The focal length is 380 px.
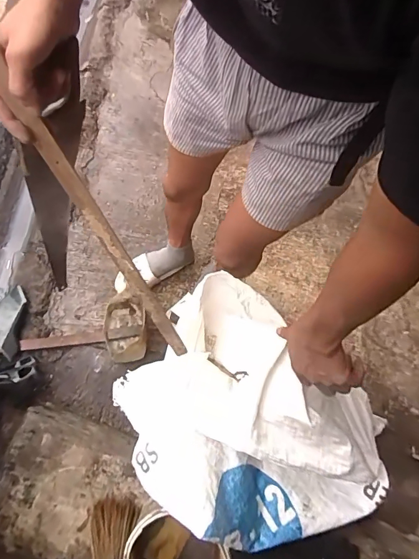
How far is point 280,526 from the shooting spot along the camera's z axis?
85.4cm

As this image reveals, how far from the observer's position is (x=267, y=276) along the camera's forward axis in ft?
4.583

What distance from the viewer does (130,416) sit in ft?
2.699

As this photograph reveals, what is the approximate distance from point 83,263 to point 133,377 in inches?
24.02

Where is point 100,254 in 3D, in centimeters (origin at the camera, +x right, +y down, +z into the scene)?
(-39.2, -9.3, 133.0)

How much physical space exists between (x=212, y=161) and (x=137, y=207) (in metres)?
0.636

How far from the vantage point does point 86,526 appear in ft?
3.094

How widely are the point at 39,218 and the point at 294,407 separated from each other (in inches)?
21.08

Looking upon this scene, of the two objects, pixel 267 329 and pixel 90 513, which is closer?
pixel 267 329

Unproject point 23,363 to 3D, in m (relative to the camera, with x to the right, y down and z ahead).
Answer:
(-0.561, 0.245, 1.136)

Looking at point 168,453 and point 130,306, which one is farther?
point 130,306

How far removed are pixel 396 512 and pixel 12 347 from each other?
114.8 cm

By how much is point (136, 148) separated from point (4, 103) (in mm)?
1223

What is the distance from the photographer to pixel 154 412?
32.24 inches

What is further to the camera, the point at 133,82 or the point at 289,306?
the point at 133,82

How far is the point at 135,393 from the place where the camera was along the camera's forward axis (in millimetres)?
830

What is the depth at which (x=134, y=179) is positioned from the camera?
143.8cm

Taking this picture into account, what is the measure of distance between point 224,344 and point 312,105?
1.802 ft

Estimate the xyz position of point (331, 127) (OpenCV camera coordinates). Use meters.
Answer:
(0.148, -0.191, 0.481)

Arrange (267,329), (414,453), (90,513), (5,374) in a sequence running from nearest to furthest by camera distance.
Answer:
(267,329), (90,513), (5,374), (414,453)

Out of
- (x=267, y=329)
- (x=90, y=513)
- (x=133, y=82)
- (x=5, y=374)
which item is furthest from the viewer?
(x=133, y=82)

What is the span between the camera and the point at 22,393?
1.100 metres

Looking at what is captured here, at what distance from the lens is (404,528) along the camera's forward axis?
120.9 cm
